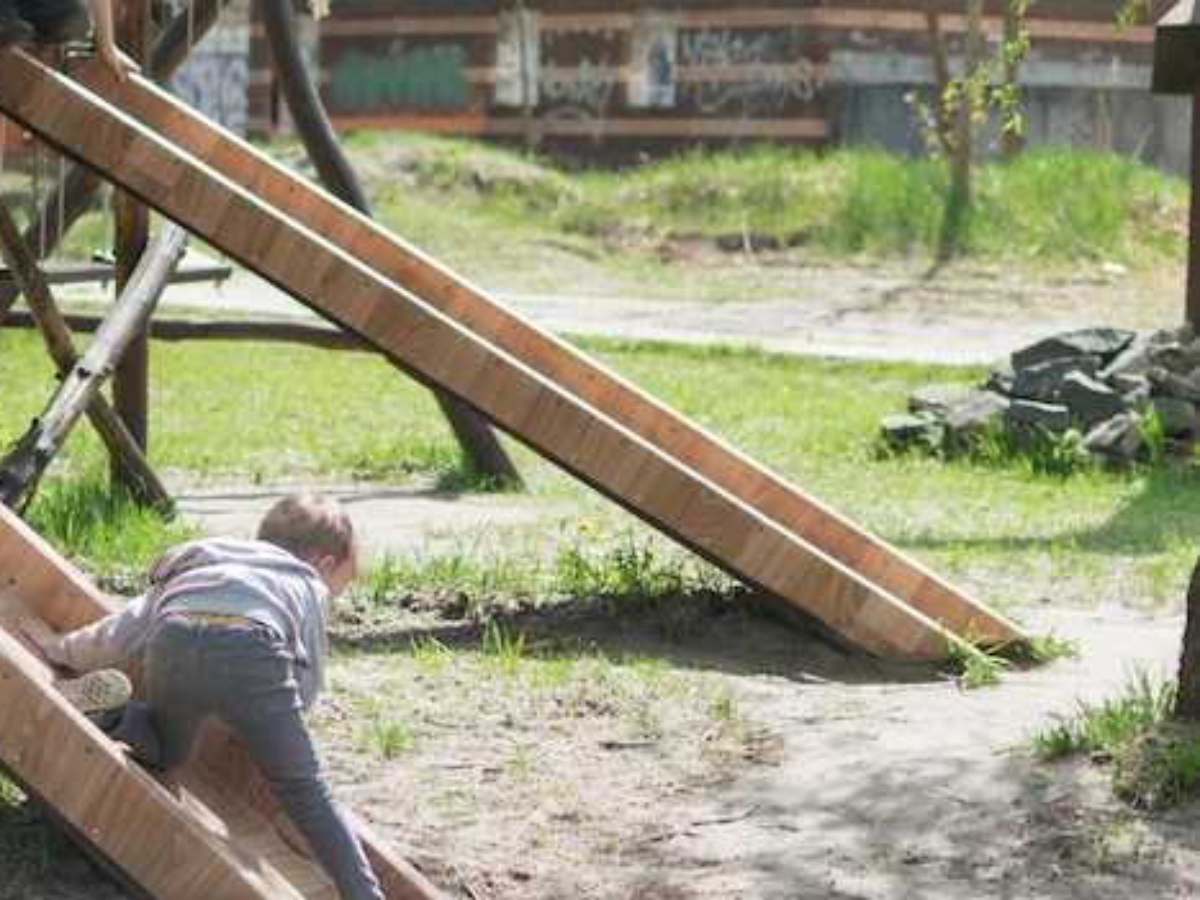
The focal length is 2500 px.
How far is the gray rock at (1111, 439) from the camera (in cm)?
1237.5
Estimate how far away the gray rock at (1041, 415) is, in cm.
1260.9
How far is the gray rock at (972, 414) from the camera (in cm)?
1280.5
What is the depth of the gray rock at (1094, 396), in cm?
1272.7
